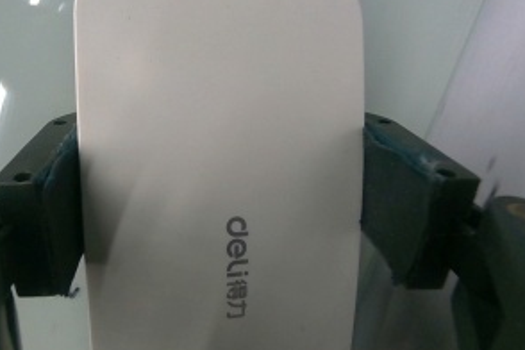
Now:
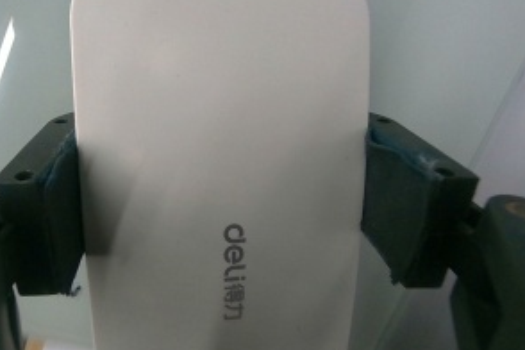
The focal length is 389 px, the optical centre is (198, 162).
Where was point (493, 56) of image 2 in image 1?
[410, 100]
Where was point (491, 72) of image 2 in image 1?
[409, 116]
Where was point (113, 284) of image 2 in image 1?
moved
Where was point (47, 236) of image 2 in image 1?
on the gripper
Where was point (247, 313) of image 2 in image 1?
moved
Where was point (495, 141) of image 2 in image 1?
hidden
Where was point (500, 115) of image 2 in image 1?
hidden
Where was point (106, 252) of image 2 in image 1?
moved
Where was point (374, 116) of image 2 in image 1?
on the gripper
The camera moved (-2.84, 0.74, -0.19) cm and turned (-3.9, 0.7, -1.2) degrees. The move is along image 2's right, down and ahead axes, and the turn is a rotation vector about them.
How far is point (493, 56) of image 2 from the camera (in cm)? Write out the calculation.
Same point in image 1: (410, 100)
Lens distortion: small
Without the rotation = (410, 100) rotated by (3.9, -0.7, 1.2) degrees = (408, 77)
Disparity in x = 408 − 493 = -85 px
Pixels from centre = 408 − 198 = 210 px
Depth = (focal length × move right − pixels from centre × move ahead) / disparity = (389 × (-2.84) − 210 × (-0.19)) / (-85) = (-1104.76 − (-39.9)) / (-85) = -1064.86 / (-85) = 12.5 cm
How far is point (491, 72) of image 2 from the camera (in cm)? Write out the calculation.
Same point in image 1: (409, 116)
Lens distortion: small
Without the rotation = (409, 116) rotated by (3.9, -0.7, 1.2) degrees = (406, 94)
Disparity in x = 406 − 491 = -85 px
Pixels from centre = 406 − 198 = 208 px
Depth = (focal length × move right − pixels from centre × move ahead) / disparity = (389 × (-2.84) − 208 × (-0.19)) / (-85) = (-1104.76 − (-39.52)) / (-85) = -1065.24 / (-85) = 12.5 cm
